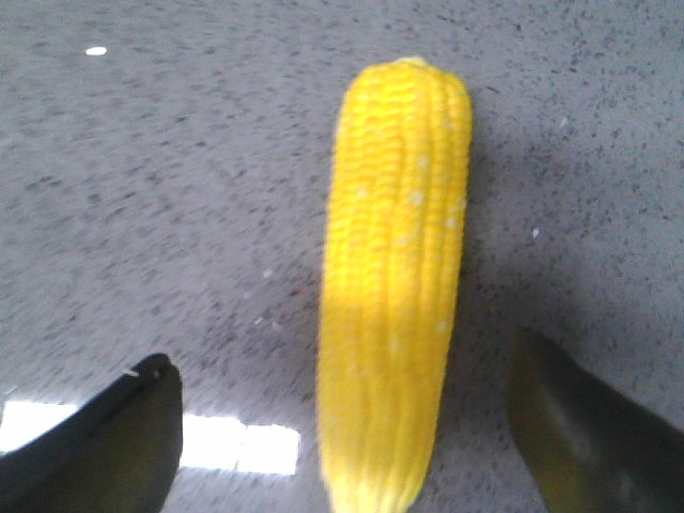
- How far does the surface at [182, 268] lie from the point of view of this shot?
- 22.0cm.
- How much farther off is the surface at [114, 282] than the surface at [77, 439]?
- 13.8cm.
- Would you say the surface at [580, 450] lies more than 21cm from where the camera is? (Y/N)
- N.
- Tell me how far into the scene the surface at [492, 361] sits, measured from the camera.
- 21.9cm.
